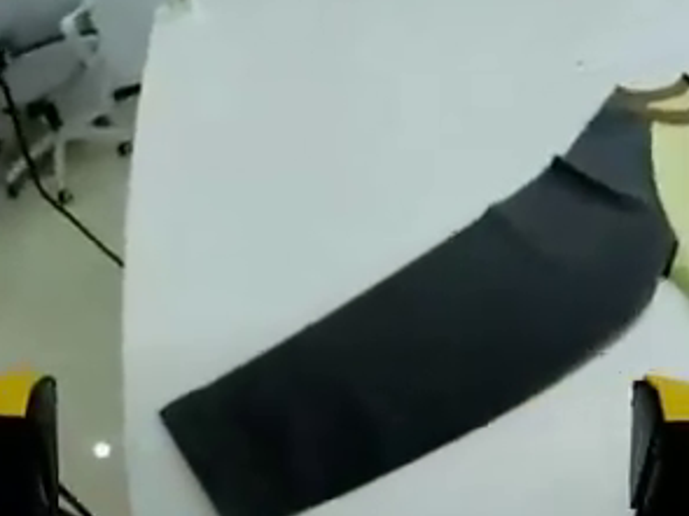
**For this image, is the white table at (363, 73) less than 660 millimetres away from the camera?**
Yep.

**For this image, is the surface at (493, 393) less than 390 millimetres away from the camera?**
Yep.

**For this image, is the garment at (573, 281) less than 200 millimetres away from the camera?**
Nope.

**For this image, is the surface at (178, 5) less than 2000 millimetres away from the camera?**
Yep.

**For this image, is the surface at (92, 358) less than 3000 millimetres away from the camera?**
Yep.

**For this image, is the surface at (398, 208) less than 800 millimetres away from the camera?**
Yep.

